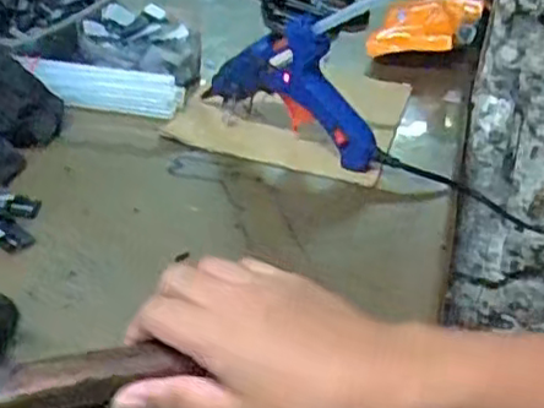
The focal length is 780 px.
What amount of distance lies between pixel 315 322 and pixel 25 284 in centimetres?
18.3

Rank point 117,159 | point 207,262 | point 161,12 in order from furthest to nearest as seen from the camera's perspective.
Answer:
point 161,12 → point 117,159 → point 207,262

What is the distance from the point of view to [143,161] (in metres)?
0.549

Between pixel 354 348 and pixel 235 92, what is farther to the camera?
pixel 235 92

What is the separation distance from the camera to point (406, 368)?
333 millimetres

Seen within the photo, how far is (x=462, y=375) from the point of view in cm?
33.1

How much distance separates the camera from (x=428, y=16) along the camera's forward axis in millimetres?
689

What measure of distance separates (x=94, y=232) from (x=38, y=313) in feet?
0.248

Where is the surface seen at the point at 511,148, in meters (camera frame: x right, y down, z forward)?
(0.190, -0.044, 0.612)

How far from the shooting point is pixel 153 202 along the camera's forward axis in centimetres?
50.8

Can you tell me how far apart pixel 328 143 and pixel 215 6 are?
1.117 feet

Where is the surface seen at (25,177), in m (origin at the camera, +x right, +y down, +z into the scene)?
(-0.162, -0.018, 0.521)

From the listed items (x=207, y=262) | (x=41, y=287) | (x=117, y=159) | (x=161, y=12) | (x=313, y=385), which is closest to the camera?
(x=313, y=385)

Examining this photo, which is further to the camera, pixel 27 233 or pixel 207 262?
pixel 27 233

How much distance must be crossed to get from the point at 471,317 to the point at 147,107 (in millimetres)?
317

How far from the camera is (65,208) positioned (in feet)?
1.632

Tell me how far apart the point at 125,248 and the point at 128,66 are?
0.657 feet

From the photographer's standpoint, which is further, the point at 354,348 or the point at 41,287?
the point at 41,287

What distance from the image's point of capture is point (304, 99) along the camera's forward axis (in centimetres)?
53.9

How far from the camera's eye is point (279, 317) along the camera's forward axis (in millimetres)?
341

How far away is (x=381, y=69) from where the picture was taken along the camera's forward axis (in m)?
0.700

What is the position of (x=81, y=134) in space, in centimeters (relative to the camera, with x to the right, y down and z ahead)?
(-13.7, -5.0, 57.0)

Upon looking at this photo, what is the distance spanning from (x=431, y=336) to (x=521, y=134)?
0.295m
